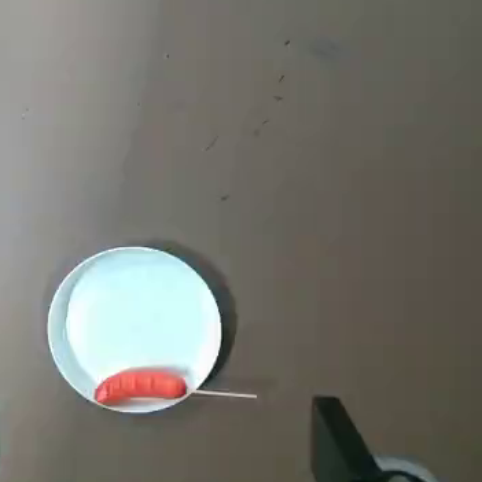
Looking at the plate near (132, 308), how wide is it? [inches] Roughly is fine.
about 7 inches
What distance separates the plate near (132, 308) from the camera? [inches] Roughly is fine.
about 23 inches
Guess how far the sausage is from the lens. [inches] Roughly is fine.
about 22 inches
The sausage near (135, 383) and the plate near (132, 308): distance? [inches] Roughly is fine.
about 3 inches
